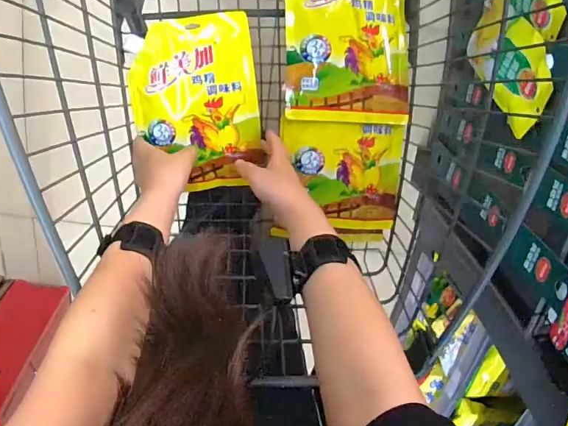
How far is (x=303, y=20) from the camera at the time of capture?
531 millimetres

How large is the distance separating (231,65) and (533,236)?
518mm

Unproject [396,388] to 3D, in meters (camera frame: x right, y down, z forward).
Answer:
(0.089, 0.128, 0.312)

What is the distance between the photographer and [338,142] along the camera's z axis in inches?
22.89

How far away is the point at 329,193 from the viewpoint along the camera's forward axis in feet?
1.986

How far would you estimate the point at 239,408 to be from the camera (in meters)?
0.221

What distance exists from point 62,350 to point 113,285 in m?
0.072

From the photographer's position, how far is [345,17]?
0.531 m

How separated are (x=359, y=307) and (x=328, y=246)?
8.0 centimetres

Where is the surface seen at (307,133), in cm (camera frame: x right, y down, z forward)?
(3.2, -10.1, 58.1)

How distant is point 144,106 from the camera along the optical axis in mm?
558

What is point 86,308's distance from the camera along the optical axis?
316 mm

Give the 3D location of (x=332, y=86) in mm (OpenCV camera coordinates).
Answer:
(65, -157, 555)

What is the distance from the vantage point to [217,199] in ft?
3.359

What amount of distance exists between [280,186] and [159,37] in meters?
0.249

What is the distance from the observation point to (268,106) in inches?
23.38
